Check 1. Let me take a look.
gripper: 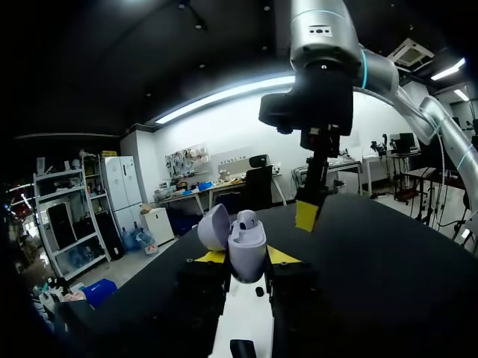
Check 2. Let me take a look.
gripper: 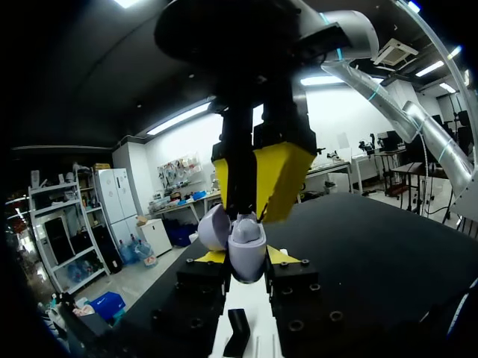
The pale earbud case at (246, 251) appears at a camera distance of 0.08 metres.
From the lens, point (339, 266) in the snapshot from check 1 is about 0.21 metres away.
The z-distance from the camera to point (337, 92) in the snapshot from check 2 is 2.74 metres.
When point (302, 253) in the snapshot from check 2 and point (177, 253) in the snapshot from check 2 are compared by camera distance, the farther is point (177, 253) in the snapshot from check 2.
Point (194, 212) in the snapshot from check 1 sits 3.19 metres from the camera.
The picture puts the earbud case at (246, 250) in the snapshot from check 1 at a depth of 0.08 metres.
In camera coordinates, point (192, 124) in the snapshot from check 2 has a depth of 3.25 metres.
